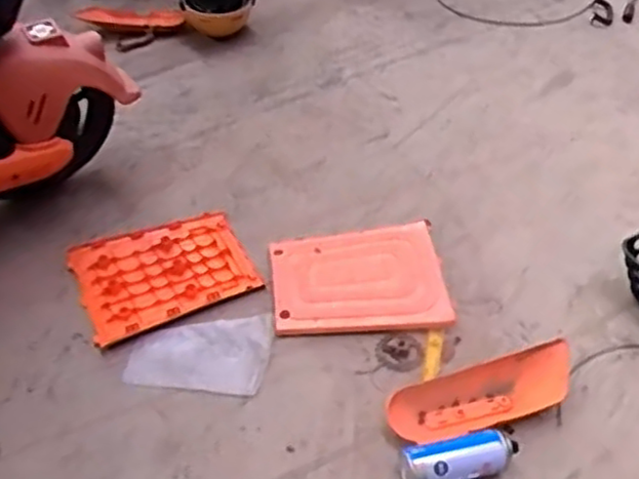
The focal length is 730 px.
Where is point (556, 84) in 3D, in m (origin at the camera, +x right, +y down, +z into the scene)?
(0.711, -0.465, 2.177)

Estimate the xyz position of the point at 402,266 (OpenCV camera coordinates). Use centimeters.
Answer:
(16.9, 5.4, 148.0)

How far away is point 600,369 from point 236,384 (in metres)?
0.68

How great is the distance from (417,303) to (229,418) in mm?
433

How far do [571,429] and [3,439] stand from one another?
0.94 m

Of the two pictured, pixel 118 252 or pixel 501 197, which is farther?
pixel 501 197

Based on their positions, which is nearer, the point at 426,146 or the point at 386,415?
the point at 386,415

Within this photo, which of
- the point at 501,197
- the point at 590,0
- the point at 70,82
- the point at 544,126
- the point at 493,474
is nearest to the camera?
the point at 493,474

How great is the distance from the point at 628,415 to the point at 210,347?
75.4 centimetres

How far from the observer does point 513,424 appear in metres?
1.25

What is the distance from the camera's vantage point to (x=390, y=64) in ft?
7.08

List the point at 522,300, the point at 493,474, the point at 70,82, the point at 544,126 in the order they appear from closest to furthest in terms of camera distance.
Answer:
the point at 493,474 < the point at 70,82 < the point at 522,300 < the point at 544,126

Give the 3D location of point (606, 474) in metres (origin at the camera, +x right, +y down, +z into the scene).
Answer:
(0.471, 0.385, 1.199)

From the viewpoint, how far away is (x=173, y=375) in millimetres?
1284

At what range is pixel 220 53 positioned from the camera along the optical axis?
2005 millimetres

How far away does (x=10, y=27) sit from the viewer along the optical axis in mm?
1195

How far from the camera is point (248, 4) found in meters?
2.13

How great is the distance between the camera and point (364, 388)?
1295 mm

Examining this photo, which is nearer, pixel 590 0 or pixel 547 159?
pixel 547 159

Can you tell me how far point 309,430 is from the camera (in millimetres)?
1227

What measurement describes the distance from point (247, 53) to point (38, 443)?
125.1 centimetres

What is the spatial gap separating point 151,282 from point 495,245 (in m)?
0.73

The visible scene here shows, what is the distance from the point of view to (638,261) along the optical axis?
1.50 m
